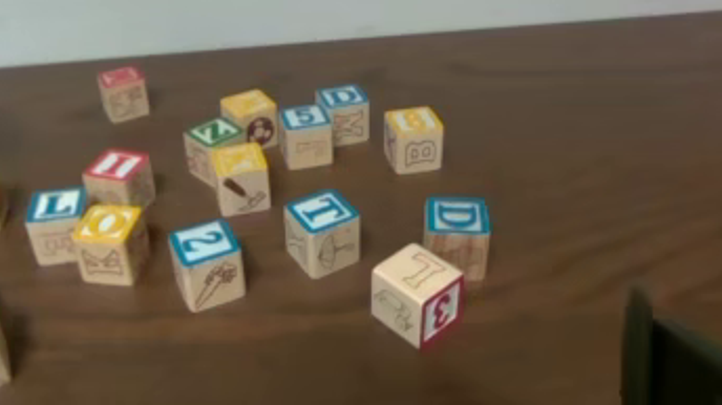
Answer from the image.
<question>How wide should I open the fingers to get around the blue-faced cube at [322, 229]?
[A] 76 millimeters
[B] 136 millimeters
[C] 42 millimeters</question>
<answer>C</answer>
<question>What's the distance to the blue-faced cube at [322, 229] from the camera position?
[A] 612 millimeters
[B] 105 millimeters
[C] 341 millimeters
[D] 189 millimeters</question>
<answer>C</answer>
